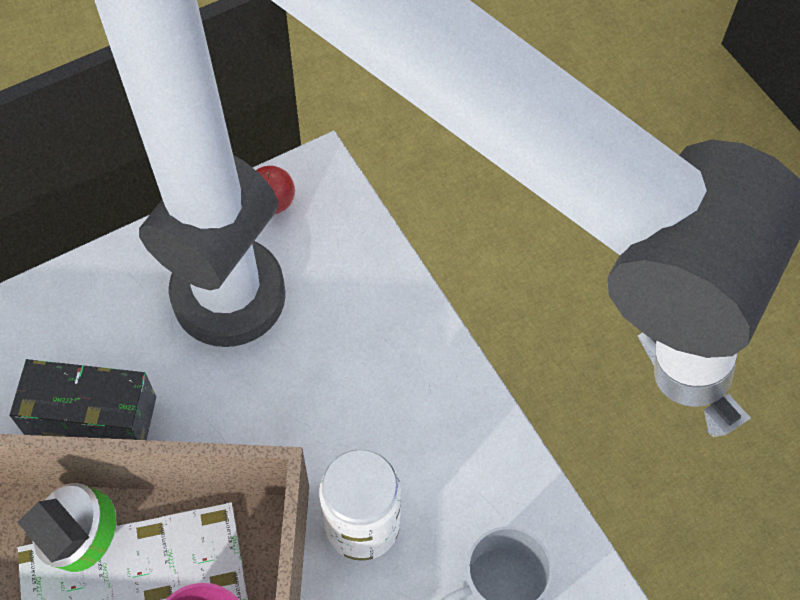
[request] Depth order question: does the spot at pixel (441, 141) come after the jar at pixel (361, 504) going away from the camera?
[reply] Yes
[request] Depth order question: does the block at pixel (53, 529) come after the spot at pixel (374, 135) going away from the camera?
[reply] No
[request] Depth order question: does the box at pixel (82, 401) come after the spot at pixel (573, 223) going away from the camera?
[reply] No
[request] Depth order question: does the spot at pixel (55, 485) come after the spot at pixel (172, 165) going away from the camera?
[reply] Yes
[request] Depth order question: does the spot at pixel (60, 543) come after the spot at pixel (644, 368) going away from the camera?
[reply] No
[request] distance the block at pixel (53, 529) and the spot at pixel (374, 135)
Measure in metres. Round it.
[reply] 1.6 m
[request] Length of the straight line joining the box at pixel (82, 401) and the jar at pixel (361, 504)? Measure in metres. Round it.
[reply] 0.3 m
